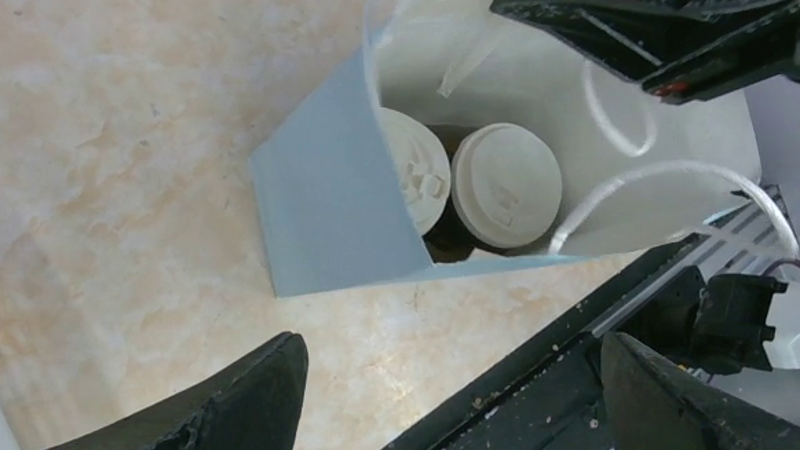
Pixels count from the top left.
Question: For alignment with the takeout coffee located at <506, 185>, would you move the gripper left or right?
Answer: Right.

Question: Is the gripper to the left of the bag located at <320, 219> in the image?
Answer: No

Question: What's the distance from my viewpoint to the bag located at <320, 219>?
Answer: That's 33.3 centimeters.

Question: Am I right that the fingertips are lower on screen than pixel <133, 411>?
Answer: No.

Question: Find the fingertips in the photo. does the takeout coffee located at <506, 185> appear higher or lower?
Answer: The takeout coffee located at <506, 185> is higher in the photo.

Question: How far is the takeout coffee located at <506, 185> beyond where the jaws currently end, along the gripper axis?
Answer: Looks like 23.7 centimeters.

